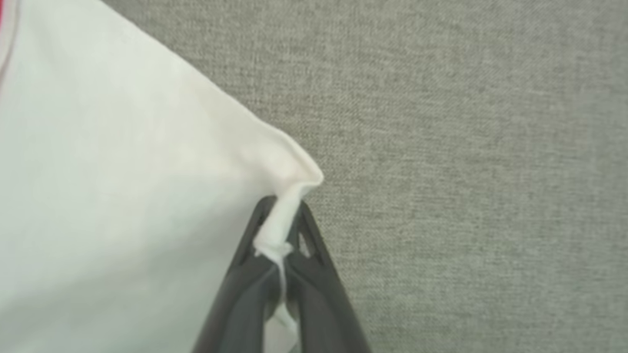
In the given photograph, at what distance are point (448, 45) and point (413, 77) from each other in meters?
0.016

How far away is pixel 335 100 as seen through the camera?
0.113 m

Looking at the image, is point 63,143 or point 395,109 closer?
point 63,143

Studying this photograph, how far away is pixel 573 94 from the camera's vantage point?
0.132 m

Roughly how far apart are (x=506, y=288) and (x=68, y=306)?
128 millimetres

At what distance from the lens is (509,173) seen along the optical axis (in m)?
0.125

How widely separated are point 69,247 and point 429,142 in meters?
0.107

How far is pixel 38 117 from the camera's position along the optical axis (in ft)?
0.296

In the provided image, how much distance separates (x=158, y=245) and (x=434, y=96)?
93 mm

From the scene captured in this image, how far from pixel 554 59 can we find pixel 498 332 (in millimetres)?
90

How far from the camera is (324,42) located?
11.3cm

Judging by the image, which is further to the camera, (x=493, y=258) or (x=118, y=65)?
(x=493, y=258)

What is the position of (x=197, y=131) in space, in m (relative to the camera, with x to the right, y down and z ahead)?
(-0.032, -0.012, 0.099)

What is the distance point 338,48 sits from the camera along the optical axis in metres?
0.114

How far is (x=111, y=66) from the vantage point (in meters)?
0.095

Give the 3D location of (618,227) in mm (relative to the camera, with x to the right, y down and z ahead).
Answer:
(100, 17, 134)

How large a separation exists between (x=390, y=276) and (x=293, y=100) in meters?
0.060

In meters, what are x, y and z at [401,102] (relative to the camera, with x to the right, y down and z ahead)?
(0.026, -0.022, 0.118)

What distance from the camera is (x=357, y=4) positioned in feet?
0.381

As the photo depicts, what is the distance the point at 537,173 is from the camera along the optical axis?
0.419 feet

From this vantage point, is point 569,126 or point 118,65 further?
point 569,126
